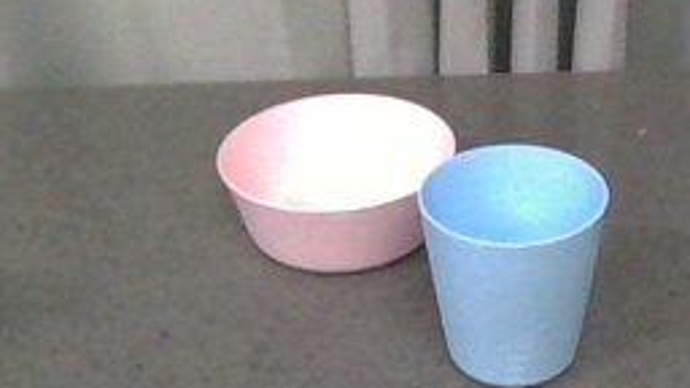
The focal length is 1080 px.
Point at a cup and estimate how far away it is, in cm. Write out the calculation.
Pixel: (513, 214)
Edge pixels: (514, 146), (514, 386)
Span in the image = 386 - 146 = 240 px
Actual span ≈ 10.3 cm
Depth = focal length · actual span / span in the image = 1080 · 10.3 / 240 = 46.4 cm
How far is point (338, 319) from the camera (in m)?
0.496
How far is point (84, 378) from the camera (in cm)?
46.5
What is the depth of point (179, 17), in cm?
70.0
